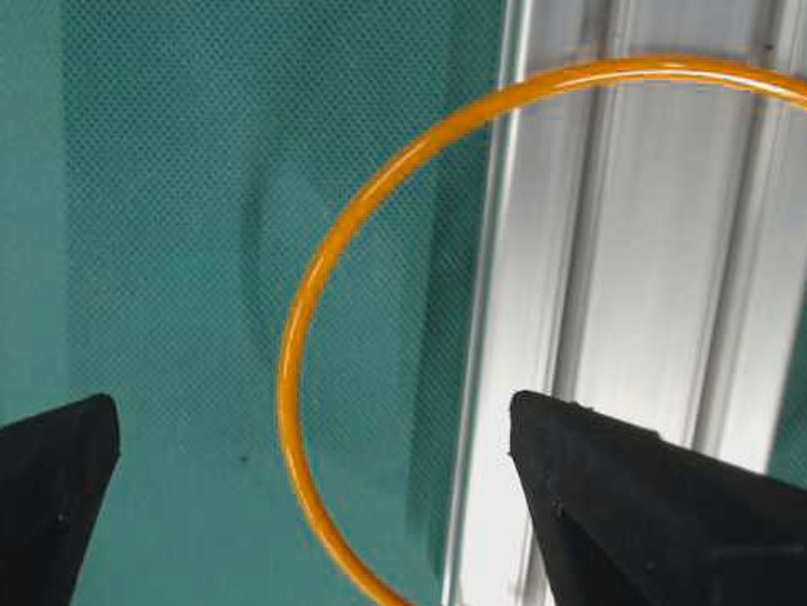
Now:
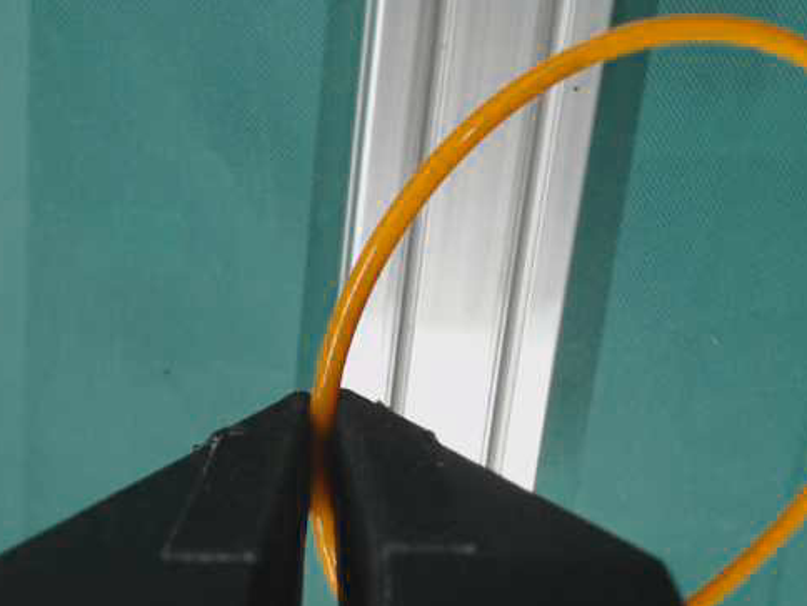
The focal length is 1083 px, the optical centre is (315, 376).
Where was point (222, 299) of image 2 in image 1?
[314, 369]
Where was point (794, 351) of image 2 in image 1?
out of view
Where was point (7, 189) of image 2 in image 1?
[40, 228]
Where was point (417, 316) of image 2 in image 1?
hidden
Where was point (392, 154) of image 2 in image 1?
[545, 182]
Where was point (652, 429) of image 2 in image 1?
out of view
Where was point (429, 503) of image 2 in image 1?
on the gripper
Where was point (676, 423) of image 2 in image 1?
out of view
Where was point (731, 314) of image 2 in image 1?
out of view
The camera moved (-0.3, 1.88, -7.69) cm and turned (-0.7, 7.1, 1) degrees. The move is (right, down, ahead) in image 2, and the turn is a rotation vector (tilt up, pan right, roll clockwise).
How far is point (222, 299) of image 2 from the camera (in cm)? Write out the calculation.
Same point in image 1: (314, 369)
Lens distortion: small
Without the rotation = (314, 369) rotated by (0.7, -7.1, -1) degrees = (179, 357)
Shift in y = 357 - 299 = 58 px
Pixels from centre = 357 - 376 = -19 px
Depth = (focal length * move down - pixels from centre * move ahead) / shift = (1083 * 1.88 - (-19) * (-7.69)) / 58 = (2036.04 - 146.11) / 58 = 1889.93 / 58 = 32.6 cm
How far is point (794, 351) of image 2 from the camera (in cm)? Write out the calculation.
Same point in image 1: out of view, so can't triangulate
Estimated depth ~ 34.5 cm
